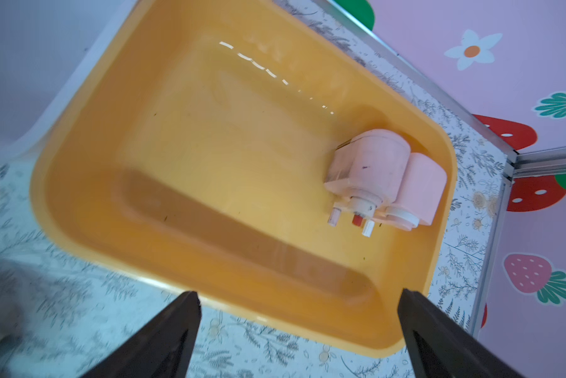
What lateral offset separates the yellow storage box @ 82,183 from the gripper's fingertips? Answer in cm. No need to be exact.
Probably 18 cm to the left.

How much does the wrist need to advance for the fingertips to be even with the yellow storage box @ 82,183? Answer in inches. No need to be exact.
4 in more.

